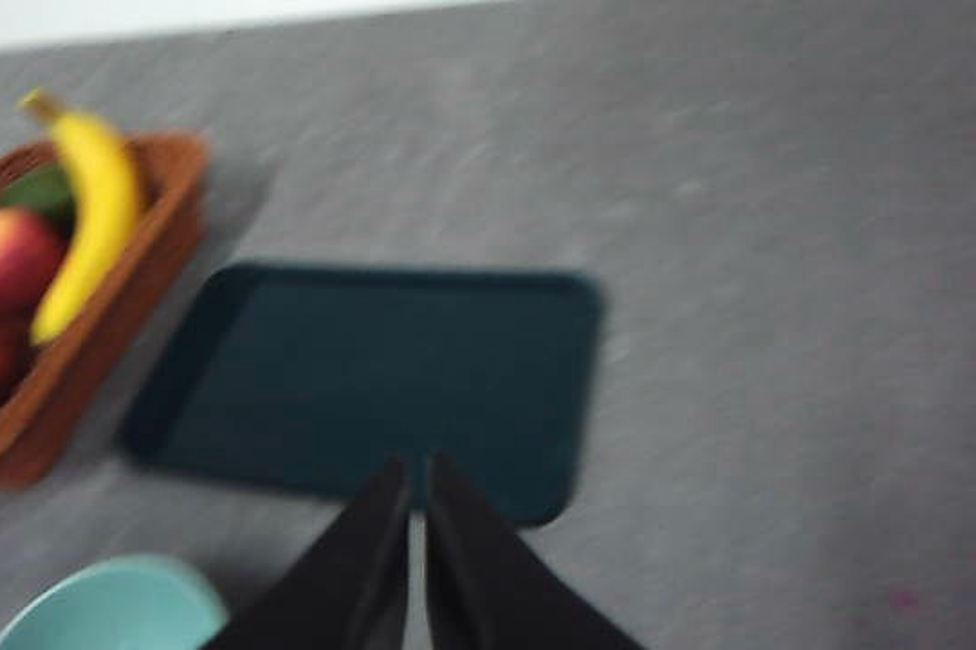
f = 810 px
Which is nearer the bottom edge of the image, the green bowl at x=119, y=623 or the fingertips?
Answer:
the green bowl at x=119, y=623
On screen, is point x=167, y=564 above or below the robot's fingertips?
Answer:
below
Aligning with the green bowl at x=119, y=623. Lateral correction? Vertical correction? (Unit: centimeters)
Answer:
left by 13.3, down by 20.3
